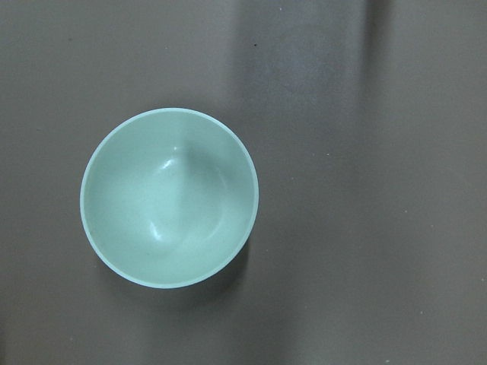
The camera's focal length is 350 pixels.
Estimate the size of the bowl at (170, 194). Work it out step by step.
Real size ≈ 13.4 cm
Edge pixels: (169, 108), (169, 287)
Size in pixels = 287 - 108 = 179 px
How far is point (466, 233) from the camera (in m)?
0.29
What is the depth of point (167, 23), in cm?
34.1
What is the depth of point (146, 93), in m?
0.33
